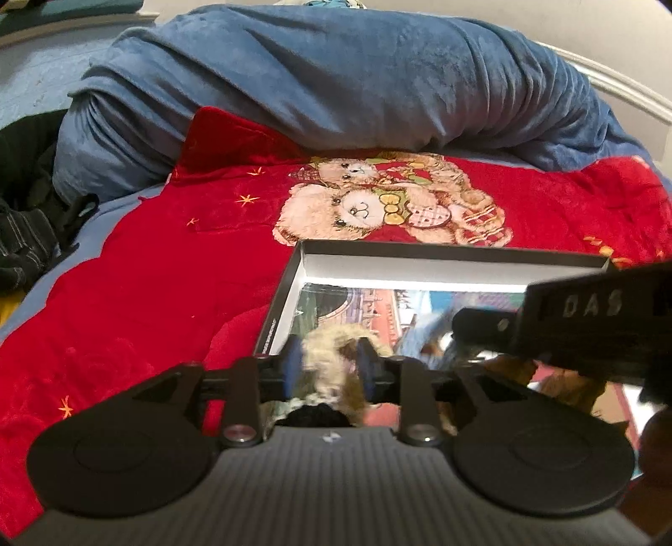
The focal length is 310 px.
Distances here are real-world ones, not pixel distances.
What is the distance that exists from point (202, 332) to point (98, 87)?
1.508ft

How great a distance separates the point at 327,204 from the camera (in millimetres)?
389

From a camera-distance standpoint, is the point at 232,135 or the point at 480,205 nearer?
the point at 480,205

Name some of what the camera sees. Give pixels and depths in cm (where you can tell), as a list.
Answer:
- shallow black box (420, 263): 25.8 cm
- red blanket (147, 273): 27.3 cm
- blurred cream crochet scrunchie (332, 357)
- rolled blue blanket (336, 84): 42.9 cm

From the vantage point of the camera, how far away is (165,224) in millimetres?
350

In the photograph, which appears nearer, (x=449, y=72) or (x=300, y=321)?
(x=300, y=321)

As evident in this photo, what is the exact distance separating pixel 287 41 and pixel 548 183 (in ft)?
1.686

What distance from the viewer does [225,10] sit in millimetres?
401

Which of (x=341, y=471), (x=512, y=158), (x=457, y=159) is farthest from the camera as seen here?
(x=512, y=158)

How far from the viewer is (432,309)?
9.29 inches

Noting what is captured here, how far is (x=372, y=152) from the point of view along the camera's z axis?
0.534 meters

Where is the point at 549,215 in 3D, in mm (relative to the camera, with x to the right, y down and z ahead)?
(317, -76, 373)

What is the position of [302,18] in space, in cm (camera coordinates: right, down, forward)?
(-5.0, -41.1, 39.5)

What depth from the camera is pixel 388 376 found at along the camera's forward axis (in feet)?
0.323

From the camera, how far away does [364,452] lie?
2.17 inches

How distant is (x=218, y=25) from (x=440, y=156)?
18.33 inches

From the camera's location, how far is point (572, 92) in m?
0.439

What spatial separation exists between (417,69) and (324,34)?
15.8 centimetres
